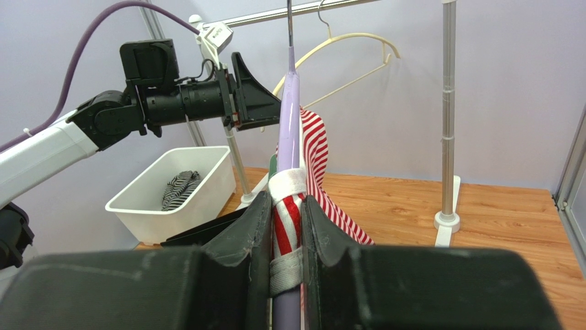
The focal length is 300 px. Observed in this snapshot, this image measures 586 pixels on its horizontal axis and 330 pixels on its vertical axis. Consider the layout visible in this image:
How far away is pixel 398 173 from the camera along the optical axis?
0.952 m

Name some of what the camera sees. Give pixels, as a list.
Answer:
- hanger (289, 103)

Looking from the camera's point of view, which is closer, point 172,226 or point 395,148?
point 172,226

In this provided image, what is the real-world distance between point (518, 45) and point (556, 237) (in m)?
0.439

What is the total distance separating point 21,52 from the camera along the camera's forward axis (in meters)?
0.701

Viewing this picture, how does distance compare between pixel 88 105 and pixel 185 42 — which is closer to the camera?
pixel 88 105

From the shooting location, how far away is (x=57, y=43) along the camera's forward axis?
0.767 m

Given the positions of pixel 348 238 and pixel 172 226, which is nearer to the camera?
pixel 348 238

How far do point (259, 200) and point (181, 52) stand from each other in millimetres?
1070

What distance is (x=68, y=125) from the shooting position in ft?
1.246

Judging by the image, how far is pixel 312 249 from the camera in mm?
80

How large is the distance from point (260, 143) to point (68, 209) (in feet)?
2.064

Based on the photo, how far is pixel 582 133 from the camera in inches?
26.82

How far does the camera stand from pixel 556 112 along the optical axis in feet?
2.269

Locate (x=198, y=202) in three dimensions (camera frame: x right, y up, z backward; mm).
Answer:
(-256, -109, -837)

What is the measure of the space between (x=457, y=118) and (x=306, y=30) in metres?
0.478

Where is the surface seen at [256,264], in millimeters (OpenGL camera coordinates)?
(-8, -24, -70)

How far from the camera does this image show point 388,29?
74.2cm
